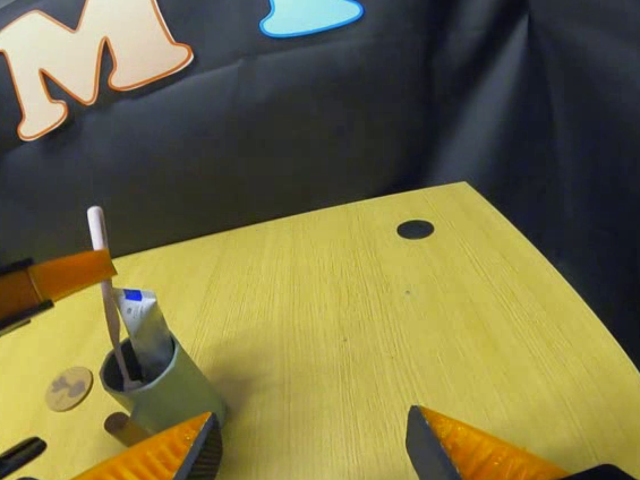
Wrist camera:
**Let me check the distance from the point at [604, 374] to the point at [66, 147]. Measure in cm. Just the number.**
90.7

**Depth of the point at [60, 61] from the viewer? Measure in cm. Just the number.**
49.0

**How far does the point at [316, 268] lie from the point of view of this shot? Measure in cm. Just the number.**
48.9

